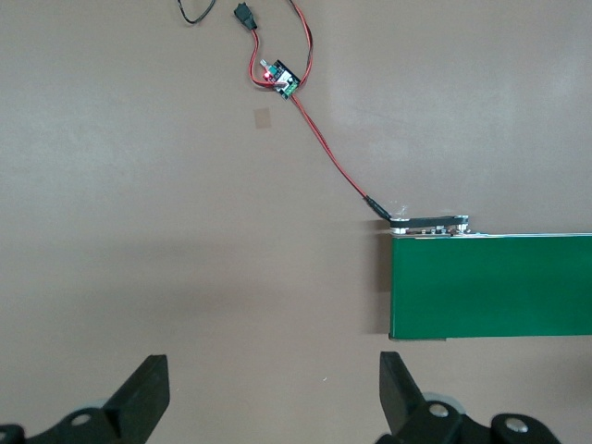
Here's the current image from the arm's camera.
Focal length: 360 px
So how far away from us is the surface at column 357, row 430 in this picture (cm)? 61.5 centimeters
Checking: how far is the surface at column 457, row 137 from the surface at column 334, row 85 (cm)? 20.5 centimeters
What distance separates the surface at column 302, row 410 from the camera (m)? 0.611 meters
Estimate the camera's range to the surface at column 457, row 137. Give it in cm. 54.8 centimeters
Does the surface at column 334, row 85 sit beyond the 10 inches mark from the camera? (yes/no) yes
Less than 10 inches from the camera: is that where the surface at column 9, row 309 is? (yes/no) no
